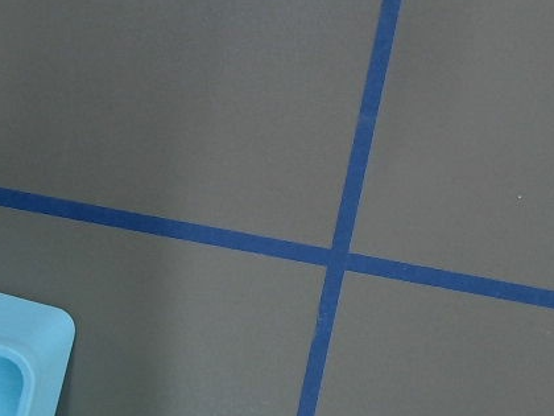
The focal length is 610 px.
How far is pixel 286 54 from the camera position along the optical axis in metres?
0.339

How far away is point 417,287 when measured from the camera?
1.150 ft

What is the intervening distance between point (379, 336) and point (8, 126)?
0.239 metres

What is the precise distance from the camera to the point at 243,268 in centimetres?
34.3

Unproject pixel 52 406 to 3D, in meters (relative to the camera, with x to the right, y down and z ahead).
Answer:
(-0.119, 0.105, 0.313)

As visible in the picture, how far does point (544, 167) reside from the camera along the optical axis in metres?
0.352

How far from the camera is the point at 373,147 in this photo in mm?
345

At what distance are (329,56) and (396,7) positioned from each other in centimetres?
4.5

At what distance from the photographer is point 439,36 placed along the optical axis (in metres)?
0.344

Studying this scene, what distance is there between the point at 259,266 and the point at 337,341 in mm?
62

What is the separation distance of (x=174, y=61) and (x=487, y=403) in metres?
0.264

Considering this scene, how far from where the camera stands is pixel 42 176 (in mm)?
333

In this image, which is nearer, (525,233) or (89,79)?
(89,79)

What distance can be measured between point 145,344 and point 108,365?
0.024 meters

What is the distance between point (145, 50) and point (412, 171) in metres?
0.162

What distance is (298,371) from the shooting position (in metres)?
0.348

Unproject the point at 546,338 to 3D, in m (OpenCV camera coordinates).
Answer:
(0.155, 0.075, 0.357)

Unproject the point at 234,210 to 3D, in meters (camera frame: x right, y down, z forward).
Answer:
(-0.024, 0.002, 0.341)

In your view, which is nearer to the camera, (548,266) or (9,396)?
(9,396)

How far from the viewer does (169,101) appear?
1.101 ft
